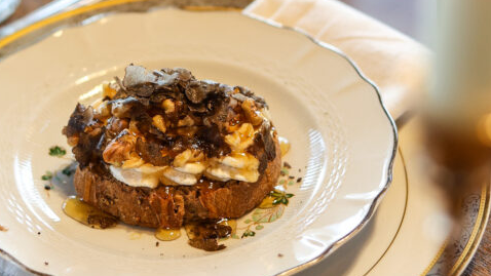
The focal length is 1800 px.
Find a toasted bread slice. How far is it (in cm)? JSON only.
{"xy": [174, 197], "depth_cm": 82.6}
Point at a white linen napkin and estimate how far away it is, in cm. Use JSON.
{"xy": [272, 6], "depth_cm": 98.3}
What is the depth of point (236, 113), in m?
0.841
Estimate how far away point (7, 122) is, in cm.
88.8
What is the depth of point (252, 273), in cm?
79.1
